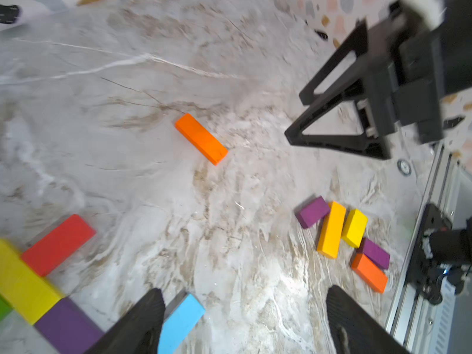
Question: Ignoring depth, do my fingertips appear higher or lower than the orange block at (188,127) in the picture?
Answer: The fingertips are lower in the picture.

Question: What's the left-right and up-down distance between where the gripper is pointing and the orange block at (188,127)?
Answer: Just 0.09 m to the left and 0.02 m up.

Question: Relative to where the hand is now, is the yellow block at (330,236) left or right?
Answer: Right for the yellow block at (330,236).

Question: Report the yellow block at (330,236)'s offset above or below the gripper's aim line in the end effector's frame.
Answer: The up/down offset of the yellow block at (330,236) from the tool axis, in the tool frame, is 0.14 m down.

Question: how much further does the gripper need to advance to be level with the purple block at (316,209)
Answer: Around 0.22 m to go.

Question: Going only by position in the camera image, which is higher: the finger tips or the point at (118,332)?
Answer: In the camera image, the finger tips appear higher than the point at (118,332).

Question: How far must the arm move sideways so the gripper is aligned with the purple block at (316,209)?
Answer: Probably 0.12 m to the right.

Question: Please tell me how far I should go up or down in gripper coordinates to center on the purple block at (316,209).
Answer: For the arm to point straight at the purple block at (316,209), its up/down shift in gripper coordinates is 0.10 m down.

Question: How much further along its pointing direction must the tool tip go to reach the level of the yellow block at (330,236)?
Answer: 0.20 m more.

